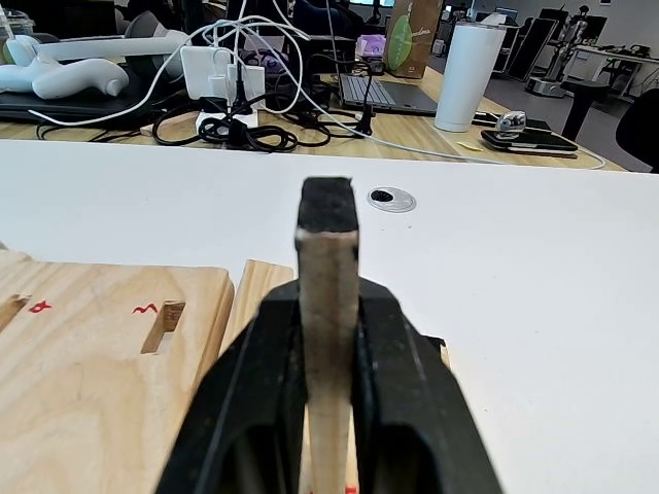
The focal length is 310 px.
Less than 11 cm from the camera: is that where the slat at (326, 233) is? Yes
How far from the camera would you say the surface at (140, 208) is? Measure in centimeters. 31
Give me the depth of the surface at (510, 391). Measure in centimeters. 19
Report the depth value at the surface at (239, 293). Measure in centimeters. 20
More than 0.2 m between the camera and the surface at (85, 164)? Yes
